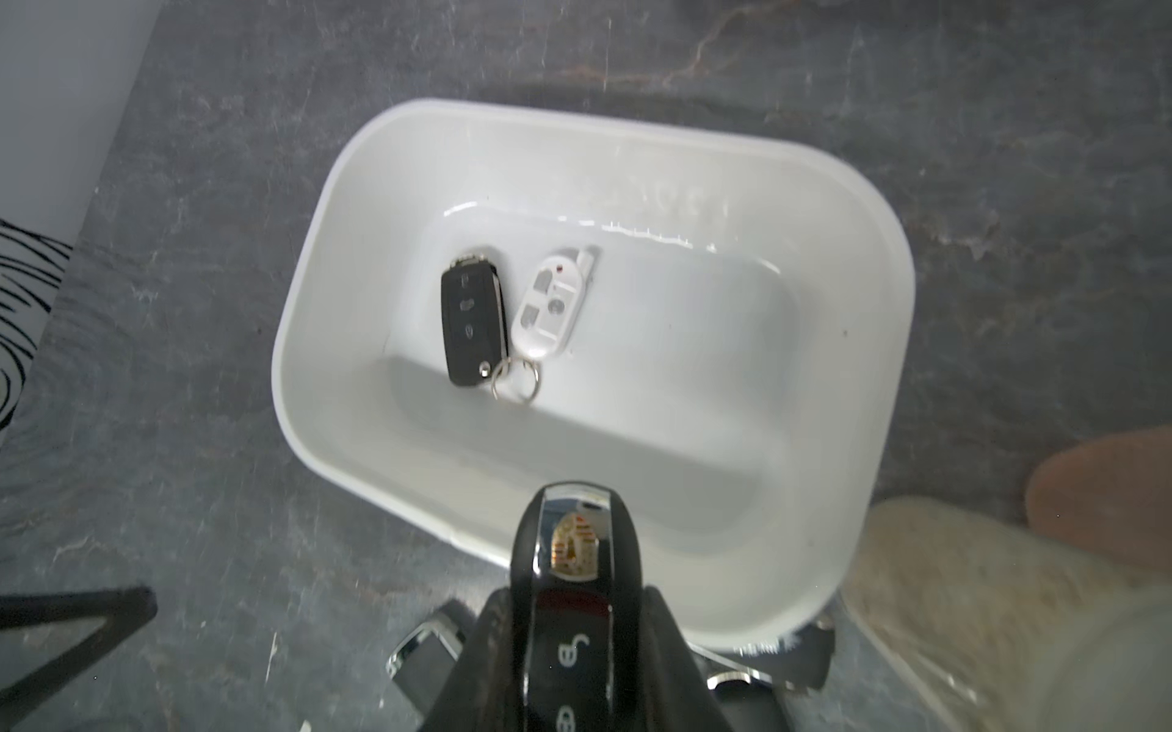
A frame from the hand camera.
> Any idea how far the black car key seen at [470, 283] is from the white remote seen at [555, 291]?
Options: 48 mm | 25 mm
48 mm
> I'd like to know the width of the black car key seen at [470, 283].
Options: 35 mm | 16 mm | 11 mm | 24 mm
35 mm
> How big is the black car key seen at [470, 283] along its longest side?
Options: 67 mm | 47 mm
67 mm
